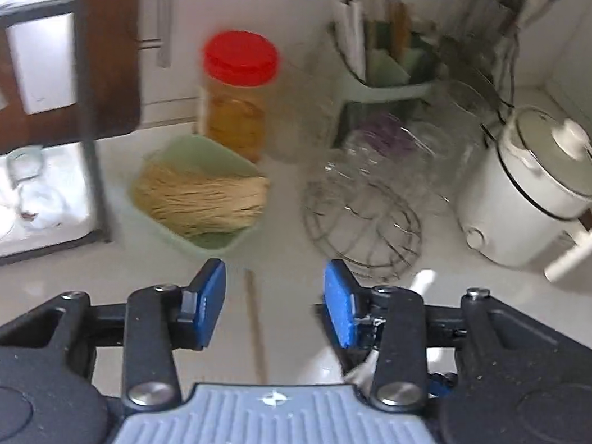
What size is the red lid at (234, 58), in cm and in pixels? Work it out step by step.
True span ≈ 8.5 cm
Opposite edges: (203, 58), (278, 58)
Apparent span = 278 - 203 = 75 px
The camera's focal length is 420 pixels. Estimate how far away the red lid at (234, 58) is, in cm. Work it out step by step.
Distance = focal length · true span / apparent span = 420 · 8.5 / 75 = 47.6 cm
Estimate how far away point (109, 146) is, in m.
0.54
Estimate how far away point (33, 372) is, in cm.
5.8
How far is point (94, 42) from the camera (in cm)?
37.6
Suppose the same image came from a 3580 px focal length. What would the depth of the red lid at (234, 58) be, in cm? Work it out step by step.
Distance = focal length · true span / apparent span = 3580 · 8.5 / 75 = 405.7 cm
